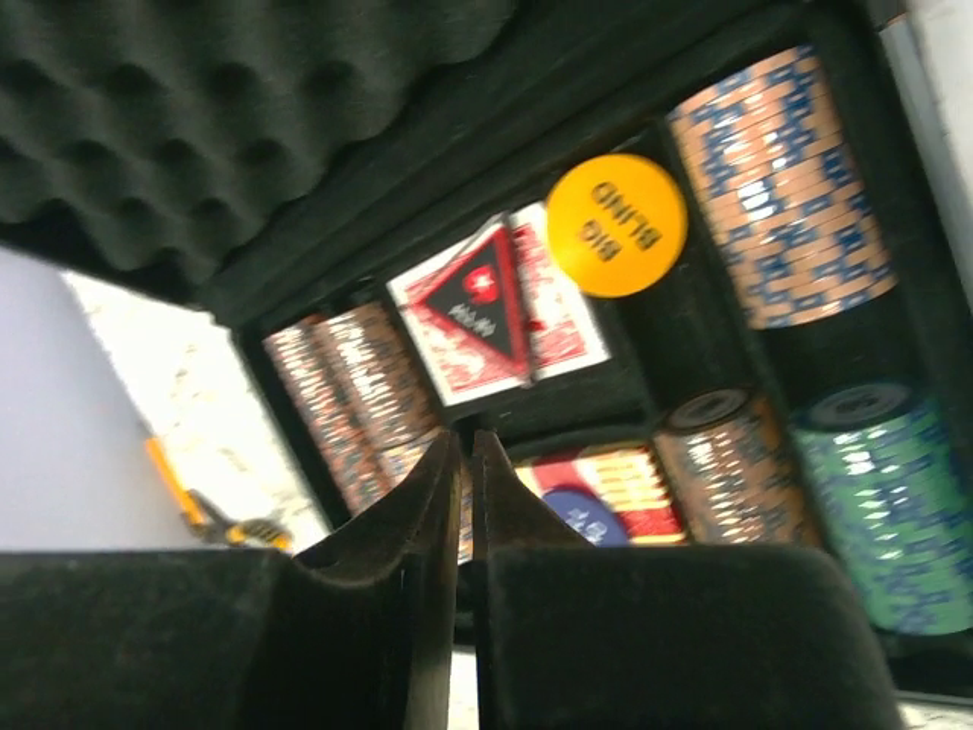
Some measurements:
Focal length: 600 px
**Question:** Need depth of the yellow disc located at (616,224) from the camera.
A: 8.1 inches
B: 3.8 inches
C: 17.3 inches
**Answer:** A: 8.1 inches

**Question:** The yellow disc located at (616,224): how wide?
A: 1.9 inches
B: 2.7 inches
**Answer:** A: 1.9 inches

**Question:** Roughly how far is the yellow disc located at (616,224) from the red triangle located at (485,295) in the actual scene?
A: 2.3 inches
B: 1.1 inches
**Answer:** A: 2.3 inches

